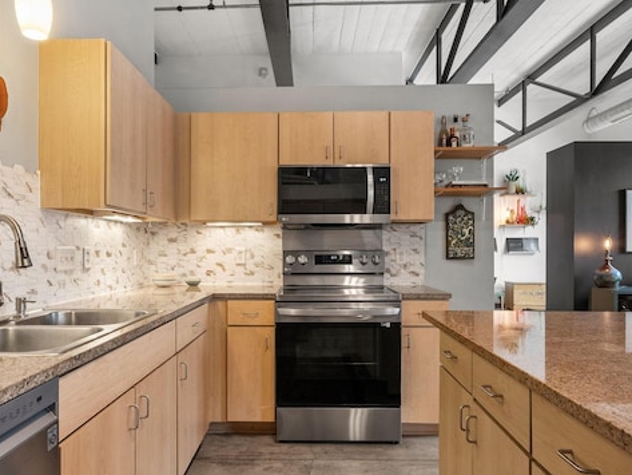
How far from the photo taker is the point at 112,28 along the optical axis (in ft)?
8.79

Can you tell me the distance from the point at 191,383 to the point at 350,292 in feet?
4.40

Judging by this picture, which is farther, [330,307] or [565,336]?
[330,307]

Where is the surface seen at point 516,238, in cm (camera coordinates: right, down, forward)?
(343, 3, 757)

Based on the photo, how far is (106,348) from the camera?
4.25 feet

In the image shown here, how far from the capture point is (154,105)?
8.59 feet

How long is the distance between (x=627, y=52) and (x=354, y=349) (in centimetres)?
357

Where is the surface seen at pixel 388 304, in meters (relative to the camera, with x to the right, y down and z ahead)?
(0.46, 0.43, 2.76)

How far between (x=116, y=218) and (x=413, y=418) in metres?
2.32

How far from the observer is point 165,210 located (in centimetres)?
281

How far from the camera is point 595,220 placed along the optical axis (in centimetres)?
559

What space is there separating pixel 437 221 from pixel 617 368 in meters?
2.53

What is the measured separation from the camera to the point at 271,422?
2.82 meters

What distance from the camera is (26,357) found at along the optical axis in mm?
1081

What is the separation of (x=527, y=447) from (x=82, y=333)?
4.78ft

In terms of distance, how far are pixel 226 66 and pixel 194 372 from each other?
3.46m

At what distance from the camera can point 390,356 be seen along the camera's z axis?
2.73 metres

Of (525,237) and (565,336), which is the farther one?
(525,237)

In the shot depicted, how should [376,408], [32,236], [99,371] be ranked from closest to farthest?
[99,371] → [32,236] → [376,408]

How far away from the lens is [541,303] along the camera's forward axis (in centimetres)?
717

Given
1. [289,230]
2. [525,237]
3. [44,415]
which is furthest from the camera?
[525,237]

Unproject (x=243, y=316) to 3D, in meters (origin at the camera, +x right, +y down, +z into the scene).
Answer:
(-0.48, 0.52, 2.83)

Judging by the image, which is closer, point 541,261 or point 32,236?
point 32,236
